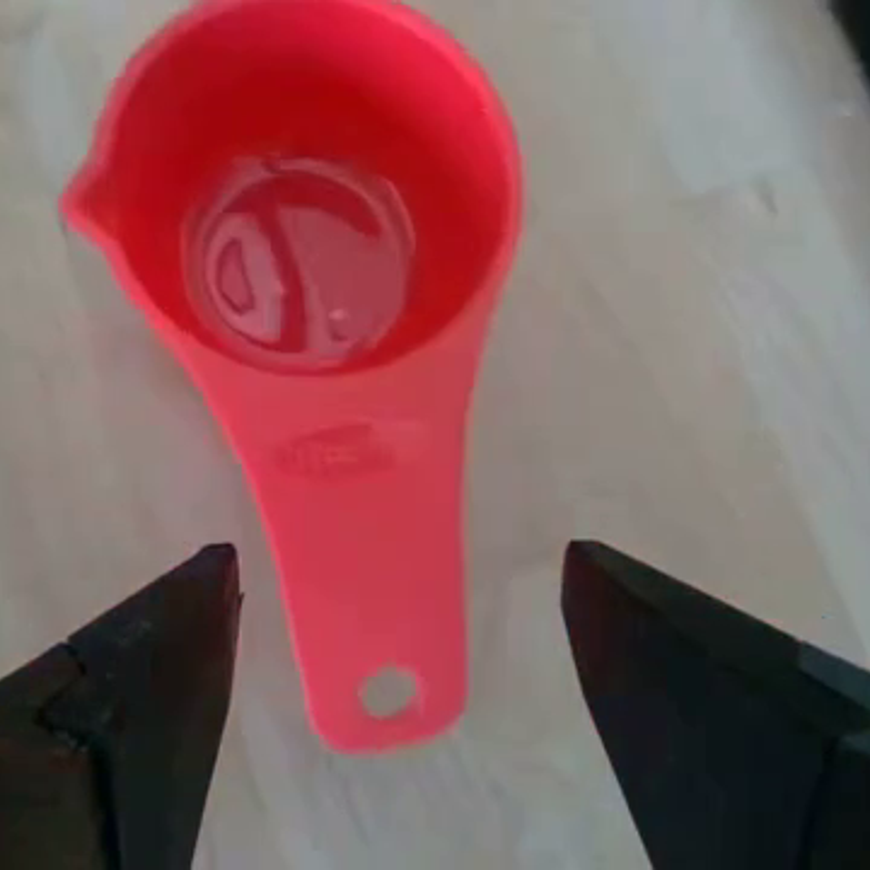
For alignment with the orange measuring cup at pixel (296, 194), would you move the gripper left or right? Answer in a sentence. Relative to my fingers, the orange measuring cup at pixel (296, 194) is on my left.
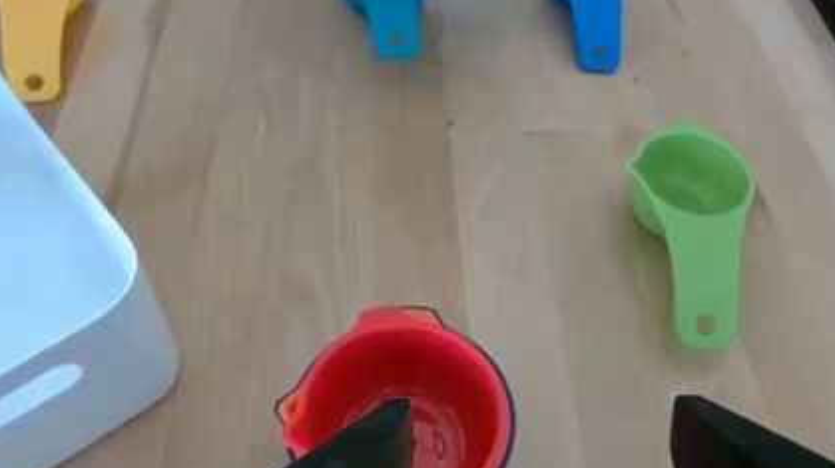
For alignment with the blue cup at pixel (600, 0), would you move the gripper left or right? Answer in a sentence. Relative to my fingers, the blue cup at pixel (600, 0) is on my right.
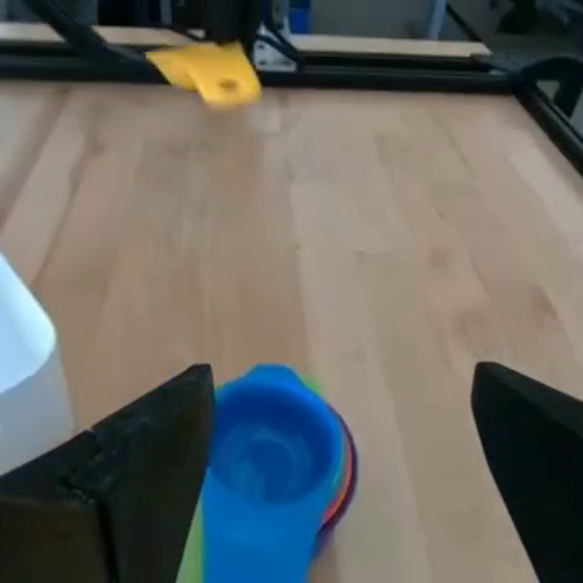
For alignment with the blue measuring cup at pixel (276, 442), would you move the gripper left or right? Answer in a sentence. Relative to my fingers, the blue measuring cup at pixel (276, 442) is on my left.
